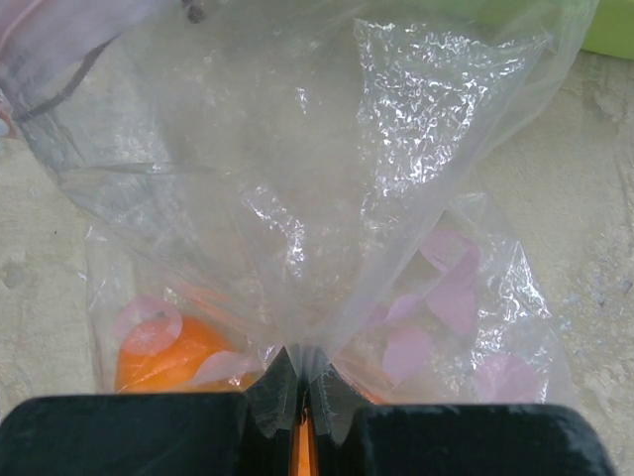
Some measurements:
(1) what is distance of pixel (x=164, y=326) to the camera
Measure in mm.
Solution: 195 mm
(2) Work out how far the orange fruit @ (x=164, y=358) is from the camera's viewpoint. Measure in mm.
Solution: 182 mm
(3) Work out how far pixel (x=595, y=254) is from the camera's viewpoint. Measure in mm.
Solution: 240 mm
